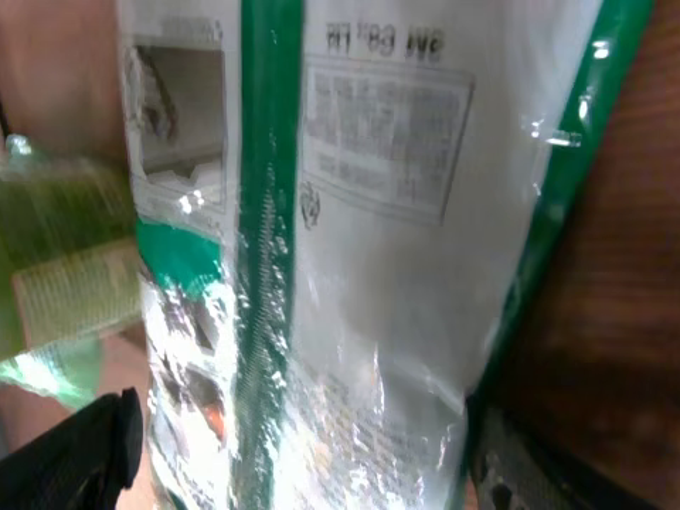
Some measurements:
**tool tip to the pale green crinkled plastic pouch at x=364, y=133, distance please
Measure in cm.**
5.9 cm

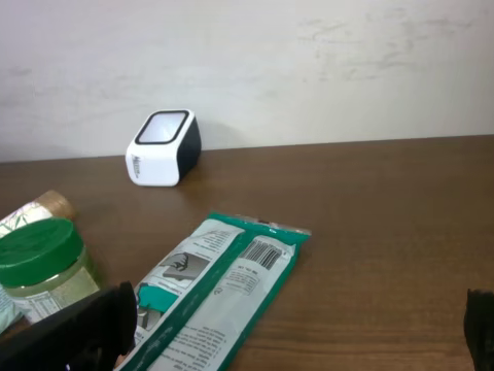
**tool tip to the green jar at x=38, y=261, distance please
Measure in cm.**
26.8 cm

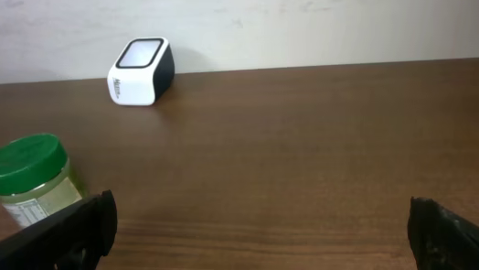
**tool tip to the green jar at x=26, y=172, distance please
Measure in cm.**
26.9 cm

